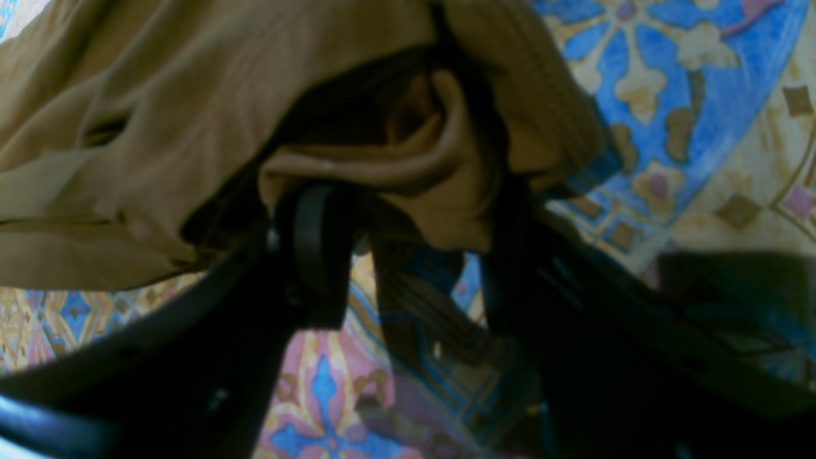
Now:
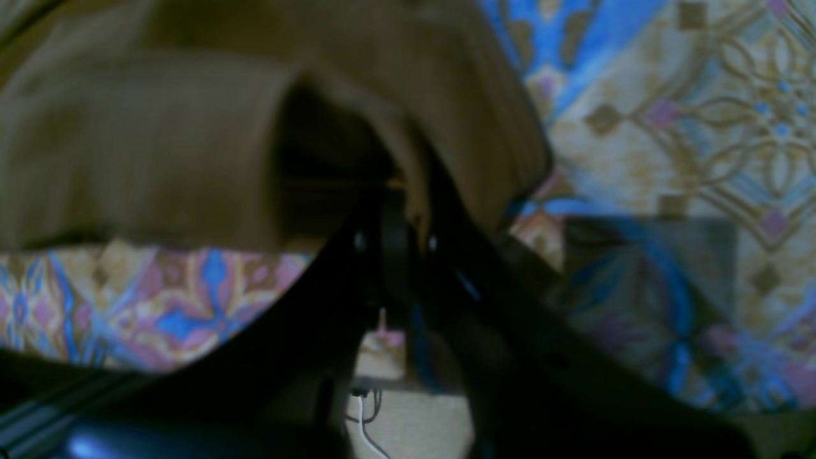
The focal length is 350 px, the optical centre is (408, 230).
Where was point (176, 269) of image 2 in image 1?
[288, 383]
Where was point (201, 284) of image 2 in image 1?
[311, 399]
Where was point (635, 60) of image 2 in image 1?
[759, 148]
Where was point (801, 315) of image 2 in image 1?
out of view
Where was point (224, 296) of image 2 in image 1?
[334, 412]
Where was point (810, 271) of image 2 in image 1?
out of view
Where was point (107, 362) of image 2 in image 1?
out of view
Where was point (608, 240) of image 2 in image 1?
[771, 347]
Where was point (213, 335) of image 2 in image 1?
[324, 453]
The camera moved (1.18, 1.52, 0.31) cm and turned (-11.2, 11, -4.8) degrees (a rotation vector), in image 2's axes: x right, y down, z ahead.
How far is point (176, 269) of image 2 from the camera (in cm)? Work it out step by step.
In image 1: (288, 383)
Lens distortion: small
Corrected for the turn = (288, 383) rotated by (11.2, -11, 4.8) degrees = (207, 303)
Parallax in y = 303 - 269 = 34 px
Pixels from centre = 303 - 230 = 73 px
Depth = (focal length · move down - pixels from centre · move ahead) / parallax = (350 · 1.52 - 73 · 0.31) / 34 = (532 - 22.63) / 34 = 509.37 / 34 = 15.0 cm
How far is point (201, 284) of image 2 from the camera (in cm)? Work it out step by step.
In image 1: (311, 399)
Lens distortion: small
Corrected for the turn = (311, 399) rotated by (11.2, -11, 4.8) degrees = (232, 319)
Parallax in y = 319 - 284 = 35 px
Pixels from centre = 319 - 230 = 89 px
Depth = (focal length · move down - pixels from centre · move ahead) / parallax = (350 · 1.52 - 89 · 0.31) / 35 = (532 - 27.59) / 35 = 504.41 / 35 = 14.4 cm
